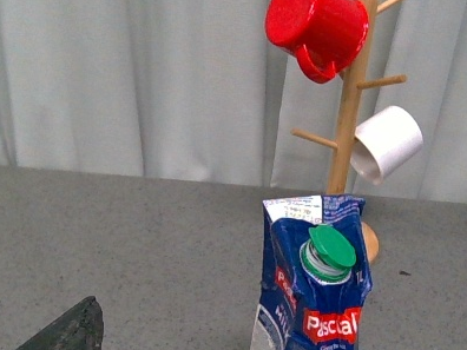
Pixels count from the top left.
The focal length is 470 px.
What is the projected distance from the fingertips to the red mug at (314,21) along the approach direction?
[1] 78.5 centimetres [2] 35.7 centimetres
[2] 35.7 centimetres
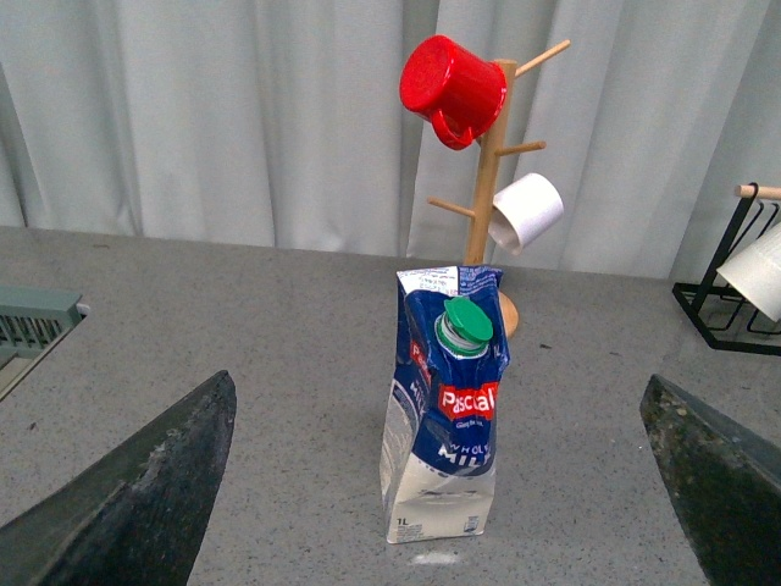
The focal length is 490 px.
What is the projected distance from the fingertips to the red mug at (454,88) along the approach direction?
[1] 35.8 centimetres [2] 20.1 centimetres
[1] 35.8 centimetres
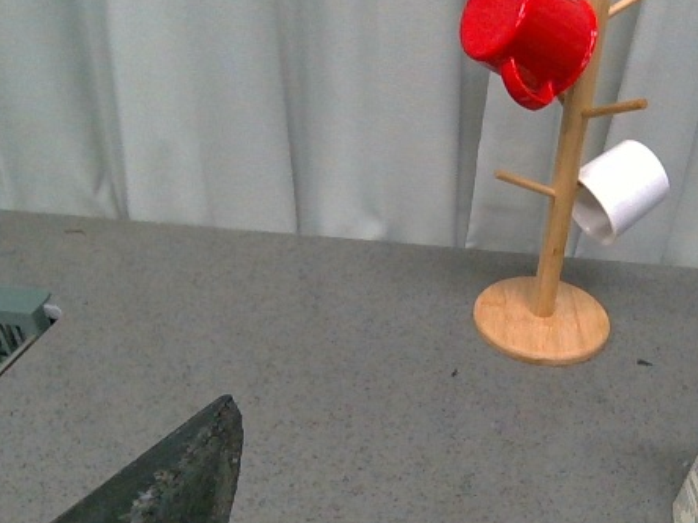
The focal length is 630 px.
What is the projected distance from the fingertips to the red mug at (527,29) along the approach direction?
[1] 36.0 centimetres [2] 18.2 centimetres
[1] 36.0 centimetres
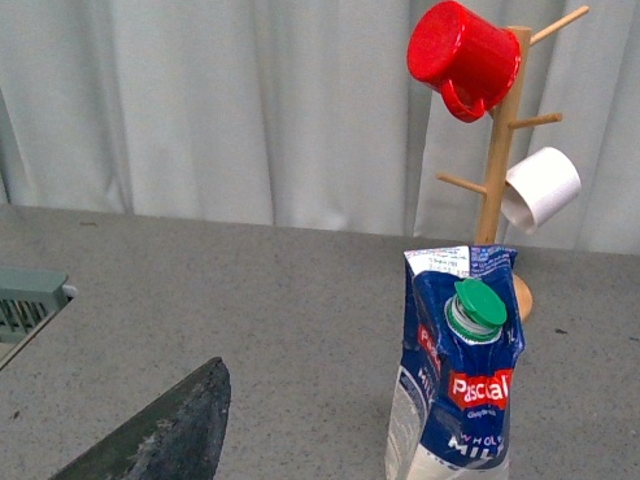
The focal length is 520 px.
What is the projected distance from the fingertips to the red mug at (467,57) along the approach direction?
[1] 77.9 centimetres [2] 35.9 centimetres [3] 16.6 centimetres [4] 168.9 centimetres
[2] 35.9 centimetres
